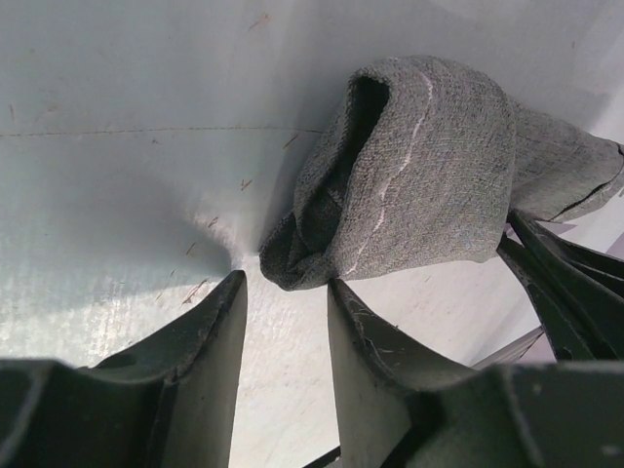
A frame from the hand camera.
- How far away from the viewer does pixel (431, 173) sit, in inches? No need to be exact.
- 5 in.
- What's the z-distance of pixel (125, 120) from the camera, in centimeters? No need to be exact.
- 9 cm.
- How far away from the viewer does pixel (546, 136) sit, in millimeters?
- 186 mm.
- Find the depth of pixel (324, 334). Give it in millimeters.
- 232 mm.
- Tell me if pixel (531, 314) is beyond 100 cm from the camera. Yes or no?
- No.
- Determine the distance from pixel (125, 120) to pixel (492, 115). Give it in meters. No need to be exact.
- 0.12 m.
